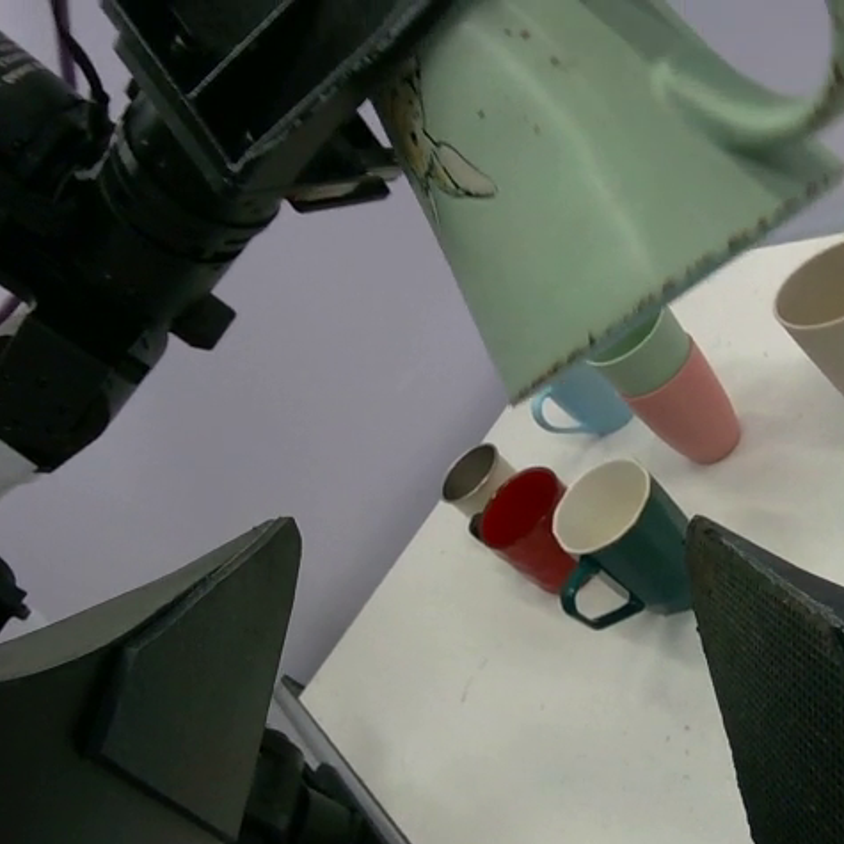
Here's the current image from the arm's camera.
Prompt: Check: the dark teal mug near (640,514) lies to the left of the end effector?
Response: no

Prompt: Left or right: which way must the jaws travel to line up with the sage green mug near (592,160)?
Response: right

